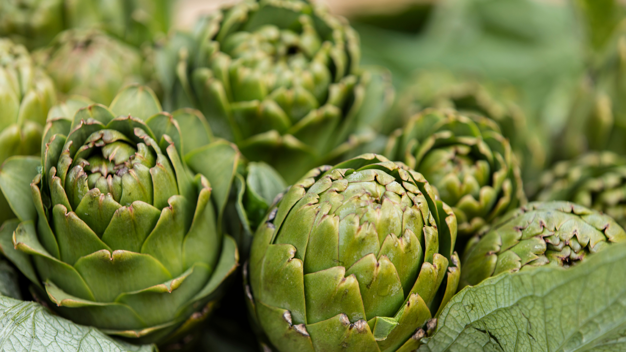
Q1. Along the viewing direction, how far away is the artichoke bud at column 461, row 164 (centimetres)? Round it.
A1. 37

